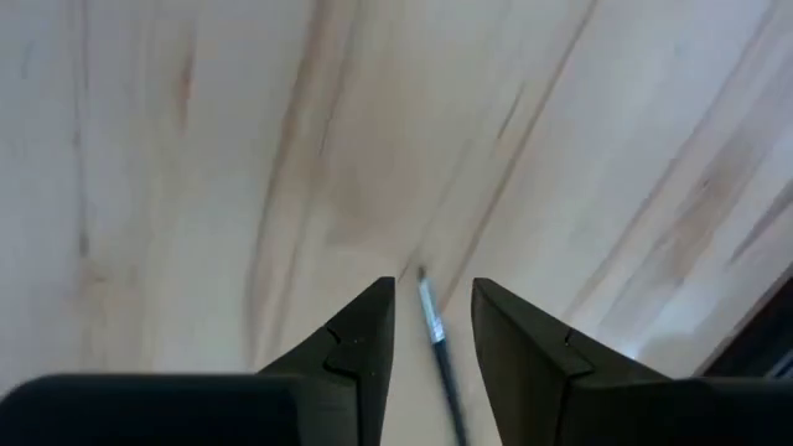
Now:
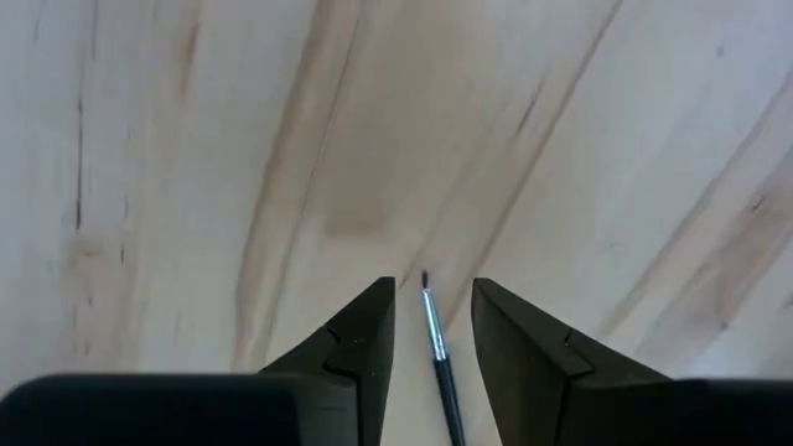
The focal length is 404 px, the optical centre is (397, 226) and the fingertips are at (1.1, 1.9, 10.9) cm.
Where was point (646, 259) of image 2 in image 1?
[613, 236]
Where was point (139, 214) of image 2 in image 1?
[142, 235]
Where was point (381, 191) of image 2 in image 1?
[378, 195]
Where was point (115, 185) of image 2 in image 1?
[119, 211]
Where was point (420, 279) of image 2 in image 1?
[417, 272]
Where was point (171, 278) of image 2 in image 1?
[181, 291]
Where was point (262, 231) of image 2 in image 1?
[268, 238]
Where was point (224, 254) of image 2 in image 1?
[232, 263]
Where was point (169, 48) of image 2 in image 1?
[164, 80]
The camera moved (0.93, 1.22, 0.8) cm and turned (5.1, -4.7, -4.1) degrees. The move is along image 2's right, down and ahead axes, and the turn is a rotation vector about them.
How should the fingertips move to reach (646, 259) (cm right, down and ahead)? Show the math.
Same point in image 1: (613, 236)
Lens distortion: small
With the camera's turn undone = (613, 236) rotated by (-5.1, 4.7, 4.1) degrees = (657, 291)
Parallax in y = 291 − 259 = 32 px
Pixels from centre = 291 − 226 = 65 px
Depth = (focal length × move down − pixels from centre × move ahead) ÷ parallax = (404 × 1.22 − 65 × 0.8) ÷ 32 = (492.88 − 52) ÷ 32 = 440.88 ÷ 32 = 13.8 cm
Right of the camera = (x − centre x) × depth ÷ focal length = (646 − 397) × 13.8 ÷ 404 = 8.5 cm
Down from the camera = (y − centre y) × depth ÷ focal length = (259 − 226) × 13.8 ÷ 404 = 1.1 cm
From the fingertips = (right, down, depth) − fingertips = (8.5, 1.1, 13.8) − (1.1, 1.9, 10.9) = (7.4, -0.8, 2.9) cm
If I closed now, would that point be between the fingertips? no
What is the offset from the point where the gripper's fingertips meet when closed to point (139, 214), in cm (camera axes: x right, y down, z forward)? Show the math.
Same point in image 1: (142, 235)
Lens distortion: small
With the camera's turn undone = (142, 235) rotated by (-5.1, 4.7, 4.1) degrees = (184, 253)
Parallax in x = 184 − 139 = 45 px
Pixels from centre = 184 − 397 = -213 px
Depth = (focal length × move right − pixels from centre × move ahead) ÷ parallax = (404 × 0.93 − (-213) × 0.8) ÷ 45 = (375.72 − (-170.4)) ÷ 45 = 546.12 ÷ 45 = 12.1 cm
Right of the camera = (x − centre x) × depth ÷ focal length = (139 − 397) × 12.1 ÷ 404 = -7.7 cm
Down from the camera = (y − centre y) × depth ÷ focal length = (214 − 226) × 12.1 ÷ 404 = -0.4 cm
From the fingertips = (right, down, depth) − fingertips = (-7.7, -0.4, 12.1) − (1.1, 1.9, 10.9) = (-8.8, -2.3, 1.2) cm
If I closed now, would that point be between the fingertips? no
